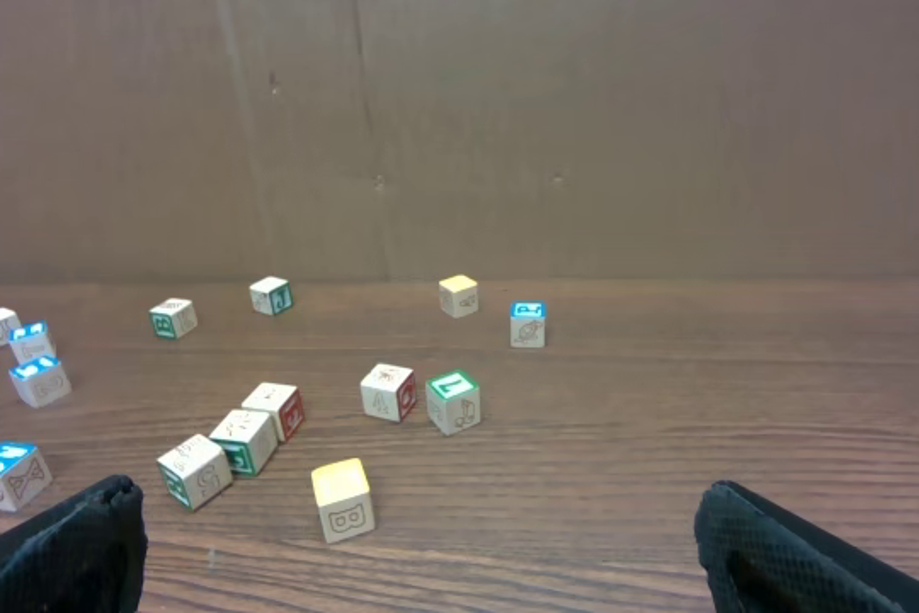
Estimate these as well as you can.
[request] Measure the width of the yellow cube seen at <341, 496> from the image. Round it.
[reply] 3cm
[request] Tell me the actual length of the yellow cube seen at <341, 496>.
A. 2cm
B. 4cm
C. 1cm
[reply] B.
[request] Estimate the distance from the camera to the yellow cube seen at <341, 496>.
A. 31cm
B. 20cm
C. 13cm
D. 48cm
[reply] A.
